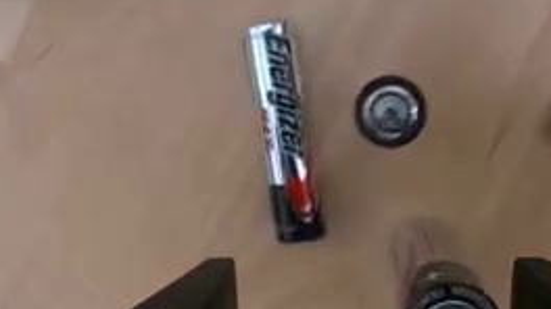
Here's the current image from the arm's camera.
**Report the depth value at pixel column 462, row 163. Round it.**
roughly 13 centimetres

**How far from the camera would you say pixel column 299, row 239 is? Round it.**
roughly 13 centimetres

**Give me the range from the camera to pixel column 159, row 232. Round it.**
roughly 14 centimetres

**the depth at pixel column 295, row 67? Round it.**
roughly 13 centimetres

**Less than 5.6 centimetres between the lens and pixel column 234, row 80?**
no

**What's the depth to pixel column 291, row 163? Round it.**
roughly 13 centimetres

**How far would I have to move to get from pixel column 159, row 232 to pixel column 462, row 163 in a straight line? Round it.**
roughly 6 centimetres

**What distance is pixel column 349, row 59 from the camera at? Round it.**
roughly 13 centimetres

